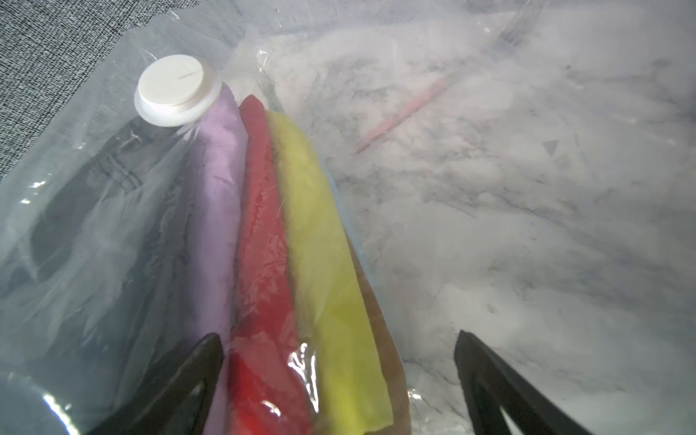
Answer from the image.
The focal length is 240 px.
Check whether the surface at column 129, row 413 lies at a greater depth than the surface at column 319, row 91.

Nope

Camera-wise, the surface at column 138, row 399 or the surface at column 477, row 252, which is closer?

The closer one is the surface at column 138, row 399.

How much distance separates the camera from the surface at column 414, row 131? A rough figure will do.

That's 27 cm.

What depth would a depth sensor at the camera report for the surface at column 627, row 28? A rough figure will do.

Maybe 21 cm.

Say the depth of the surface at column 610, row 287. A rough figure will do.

Its depth is about 16 cm.

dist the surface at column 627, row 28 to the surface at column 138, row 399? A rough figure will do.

It comes to 39 cm.

